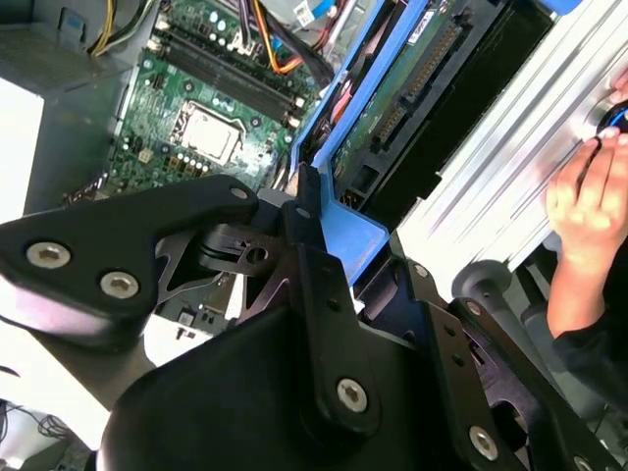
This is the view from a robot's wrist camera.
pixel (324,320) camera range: 7.6 centimeters
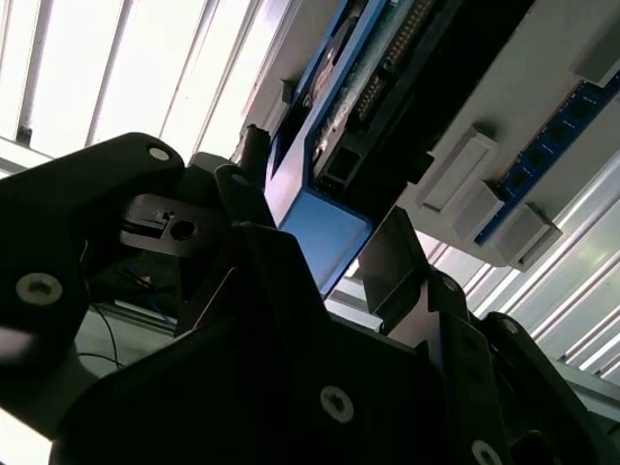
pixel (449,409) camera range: 7.5 centimeters
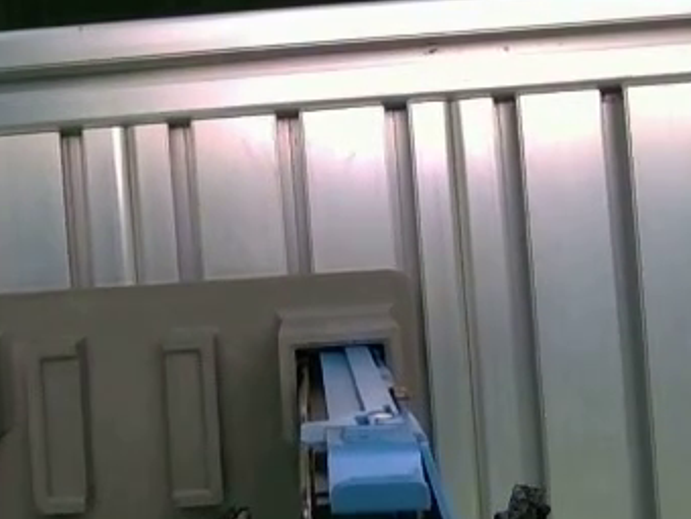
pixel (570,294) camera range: 29.7 centimeters
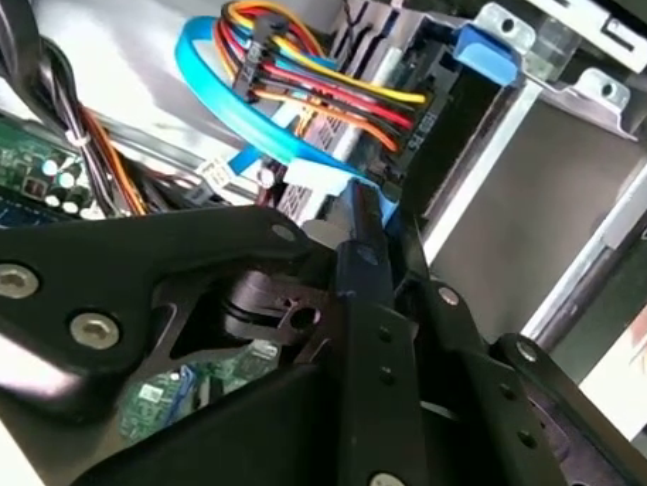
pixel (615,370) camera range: 41.9 centimeters
